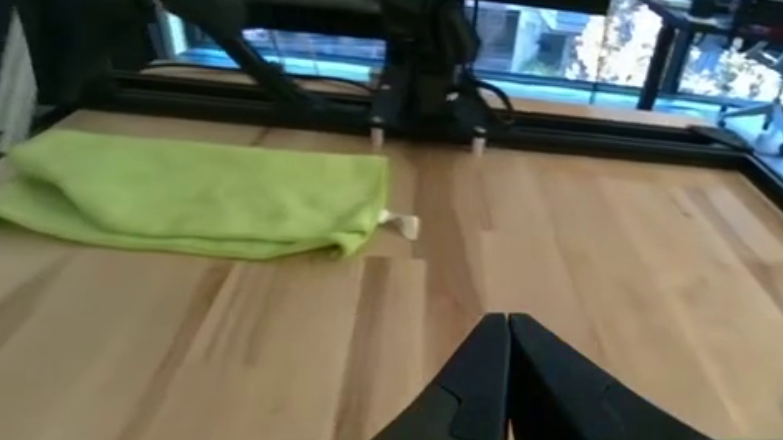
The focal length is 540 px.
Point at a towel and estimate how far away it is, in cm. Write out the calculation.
Pixel: (110, 191)
Edges: (11, 182), (381, 213)
Apparent size = √((381 − 11)² + (213 − 182)²) = 371 px
True size ≈ 28.7 cm
Depth = focal length × true size / apparent size = 540 × 28.7 / 371 = 41.8 cm
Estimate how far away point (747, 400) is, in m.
0.319
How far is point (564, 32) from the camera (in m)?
3.420
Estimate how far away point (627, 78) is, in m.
3.477
